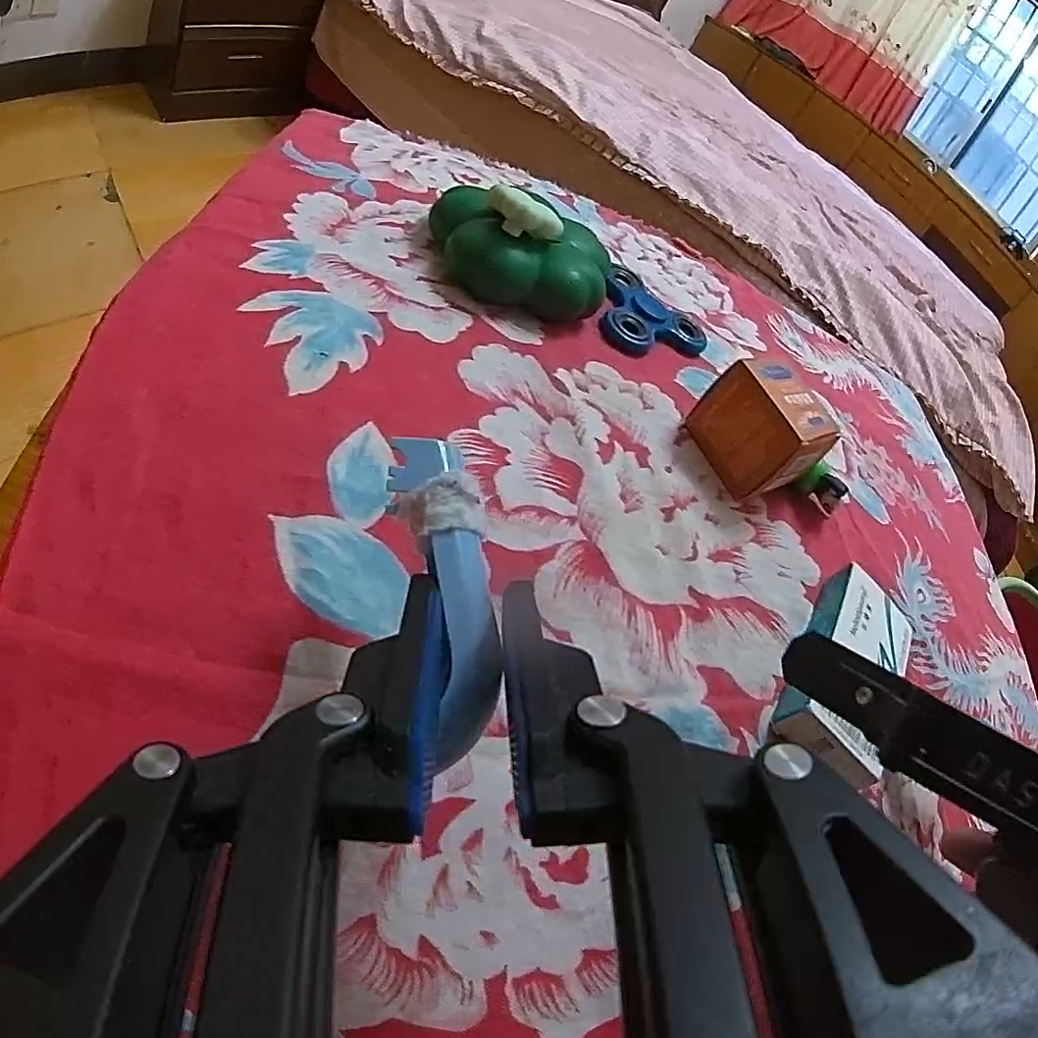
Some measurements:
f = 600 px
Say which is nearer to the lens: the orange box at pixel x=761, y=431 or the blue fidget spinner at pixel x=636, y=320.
orange box
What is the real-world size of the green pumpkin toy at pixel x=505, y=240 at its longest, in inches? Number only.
3.5
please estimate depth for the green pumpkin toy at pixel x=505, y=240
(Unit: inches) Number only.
10.2
